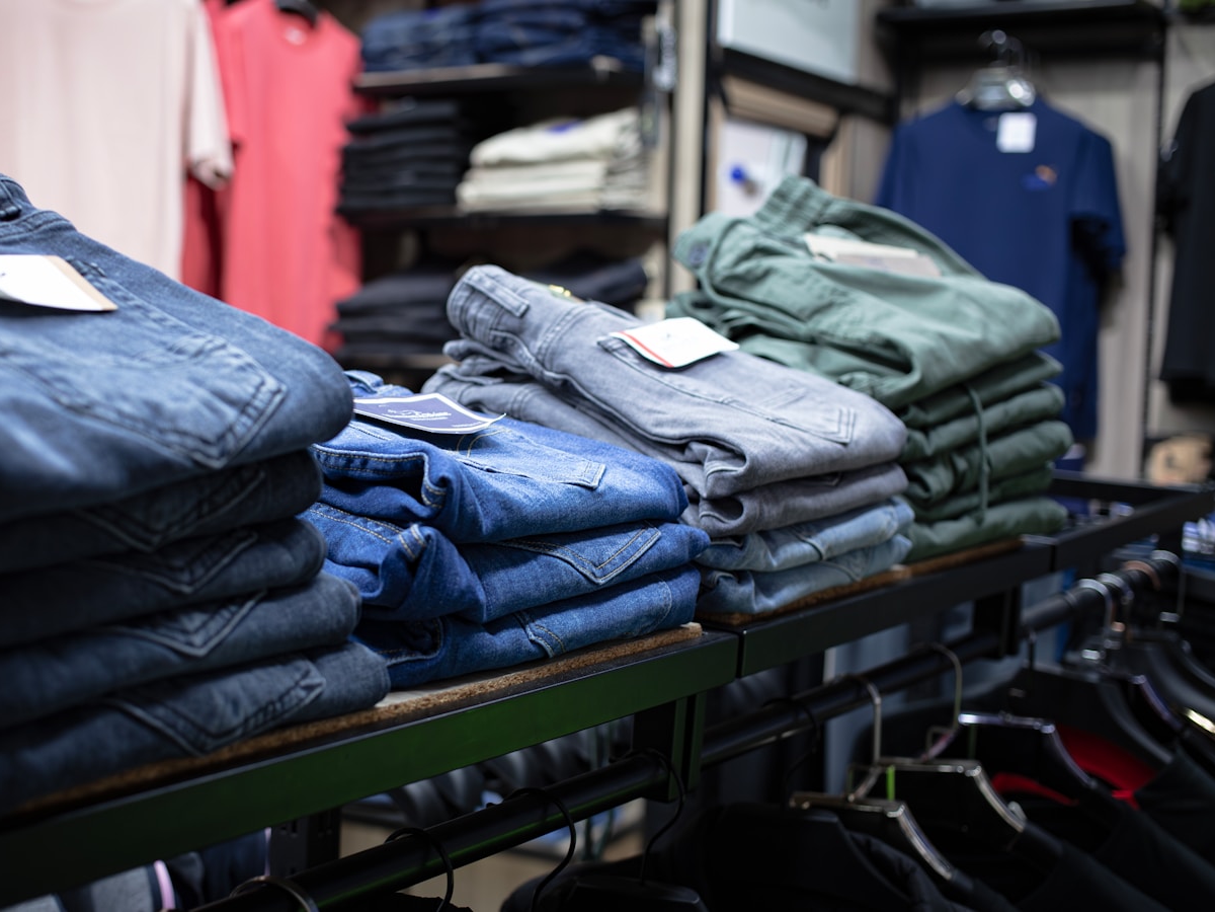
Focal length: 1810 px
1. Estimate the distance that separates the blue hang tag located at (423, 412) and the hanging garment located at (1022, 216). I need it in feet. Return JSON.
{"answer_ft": 9.1}
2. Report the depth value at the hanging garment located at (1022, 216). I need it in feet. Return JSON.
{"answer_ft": 12.0}
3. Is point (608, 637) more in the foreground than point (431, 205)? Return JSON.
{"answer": true}
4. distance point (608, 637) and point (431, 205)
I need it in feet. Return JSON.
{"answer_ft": 7.1}
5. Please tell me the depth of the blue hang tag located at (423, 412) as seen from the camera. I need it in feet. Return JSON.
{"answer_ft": 3.9}
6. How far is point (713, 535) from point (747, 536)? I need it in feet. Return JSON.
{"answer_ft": 0.1}
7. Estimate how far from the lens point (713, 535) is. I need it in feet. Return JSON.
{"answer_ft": 4.1}
